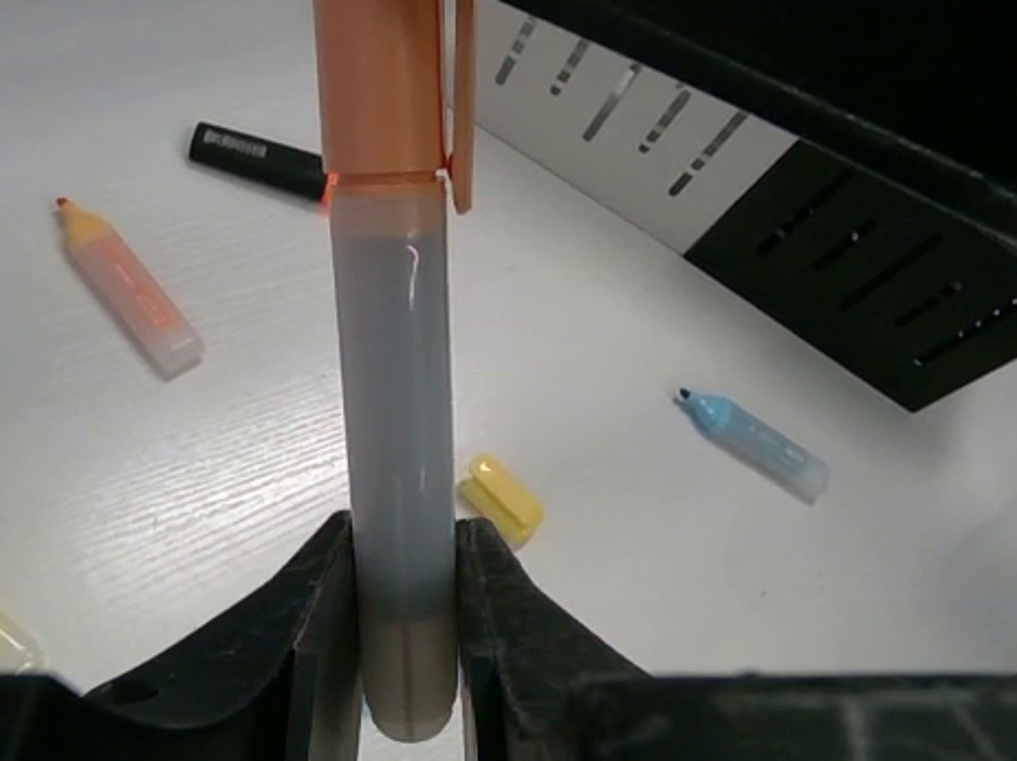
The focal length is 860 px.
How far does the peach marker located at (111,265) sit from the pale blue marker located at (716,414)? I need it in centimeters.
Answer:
33.1cm
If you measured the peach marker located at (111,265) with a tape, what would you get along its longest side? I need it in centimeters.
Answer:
10.4cm
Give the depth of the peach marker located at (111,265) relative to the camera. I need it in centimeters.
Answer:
39.9cm
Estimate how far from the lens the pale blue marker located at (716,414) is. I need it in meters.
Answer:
0.492m
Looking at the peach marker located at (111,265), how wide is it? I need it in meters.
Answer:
0.024m
